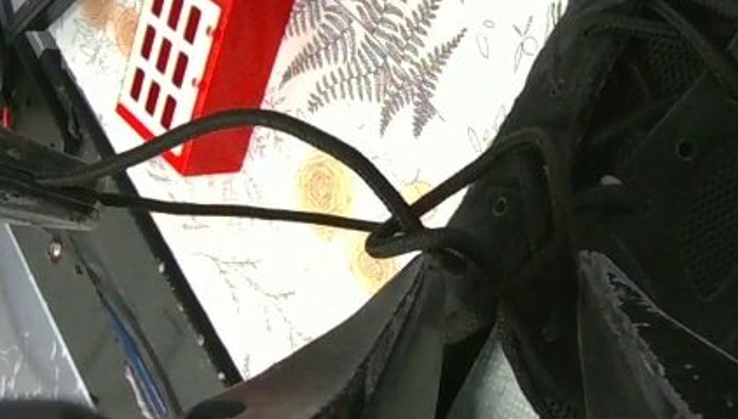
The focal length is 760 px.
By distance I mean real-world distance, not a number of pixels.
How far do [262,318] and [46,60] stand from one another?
0.245 metres

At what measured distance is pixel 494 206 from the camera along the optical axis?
16.4 cm

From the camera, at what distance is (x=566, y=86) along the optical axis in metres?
0.161

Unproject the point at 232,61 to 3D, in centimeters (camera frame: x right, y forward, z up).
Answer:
(-5.9, 34.9, 6.6)

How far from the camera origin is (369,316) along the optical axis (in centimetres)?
11.0

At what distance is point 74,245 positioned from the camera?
19.96 inches

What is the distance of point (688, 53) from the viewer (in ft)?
0.497

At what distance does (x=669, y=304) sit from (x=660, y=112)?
0.141 ft

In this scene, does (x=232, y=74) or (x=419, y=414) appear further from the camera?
(x=232, y=74)

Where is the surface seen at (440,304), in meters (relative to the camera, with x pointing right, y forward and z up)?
(0.013, 0.135, -0.017)

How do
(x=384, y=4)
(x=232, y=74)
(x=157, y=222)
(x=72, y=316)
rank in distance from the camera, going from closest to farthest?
(x=384, y=4)
(x=232, y=74)
(x=157, y=222)
(x=72, y=316)

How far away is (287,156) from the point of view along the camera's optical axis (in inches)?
14.31

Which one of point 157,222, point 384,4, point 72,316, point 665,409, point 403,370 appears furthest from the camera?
point 72,316

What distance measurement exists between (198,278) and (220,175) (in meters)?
0.060

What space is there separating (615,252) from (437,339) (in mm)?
55

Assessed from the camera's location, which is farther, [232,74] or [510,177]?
[232,74]

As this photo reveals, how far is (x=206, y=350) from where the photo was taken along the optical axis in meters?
0.424

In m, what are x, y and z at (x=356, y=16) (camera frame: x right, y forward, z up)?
(-0.004, 0.324, 0.082)

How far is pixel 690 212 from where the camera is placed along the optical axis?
155 mm

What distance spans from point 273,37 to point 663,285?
241 millimetres

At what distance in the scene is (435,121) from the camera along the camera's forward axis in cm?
29.9

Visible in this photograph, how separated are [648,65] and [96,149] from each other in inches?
15.39
